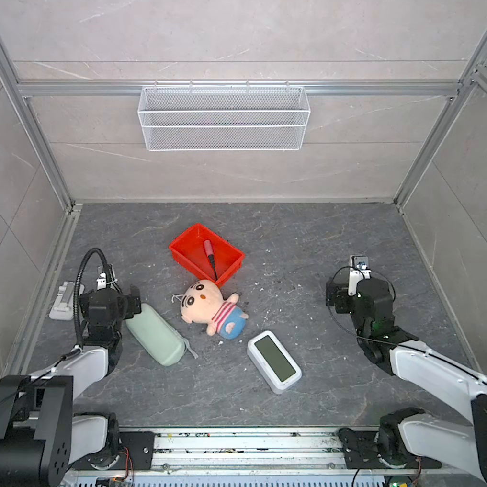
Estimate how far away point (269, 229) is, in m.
1.163
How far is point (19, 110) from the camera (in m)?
0.962
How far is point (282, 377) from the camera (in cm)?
80.5
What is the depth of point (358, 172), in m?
1.176
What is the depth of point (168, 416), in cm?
79.8
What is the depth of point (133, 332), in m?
0.897
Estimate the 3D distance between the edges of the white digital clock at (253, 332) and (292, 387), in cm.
15.1
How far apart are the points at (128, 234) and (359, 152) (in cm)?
79.8
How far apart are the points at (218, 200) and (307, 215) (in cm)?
31.6
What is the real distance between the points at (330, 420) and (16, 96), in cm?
112.7
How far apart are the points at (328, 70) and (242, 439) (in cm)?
92.6
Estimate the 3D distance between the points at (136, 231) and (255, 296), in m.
0.455
